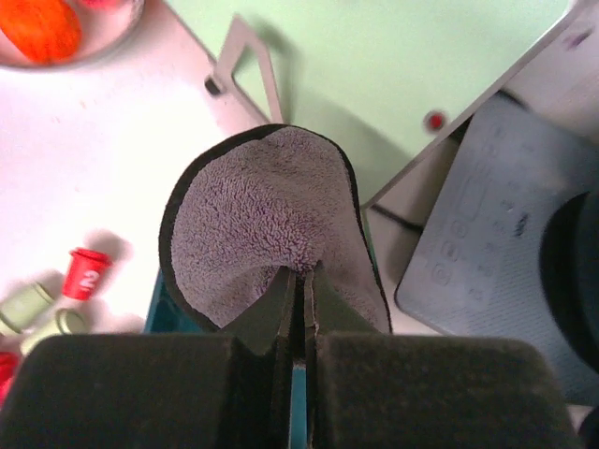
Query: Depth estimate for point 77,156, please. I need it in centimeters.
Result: I'd estimate 38.0 cm.
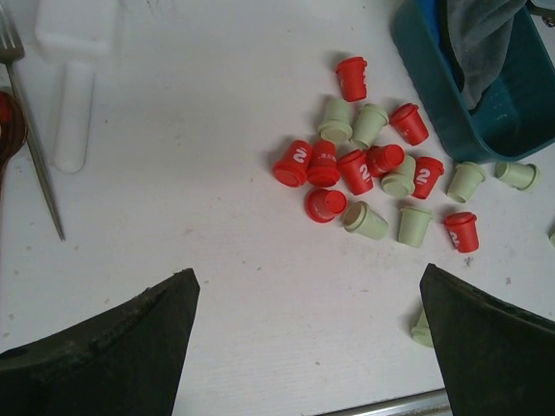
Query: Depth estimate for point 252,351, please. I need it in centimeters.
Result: I'd estimate 36.9 cm.
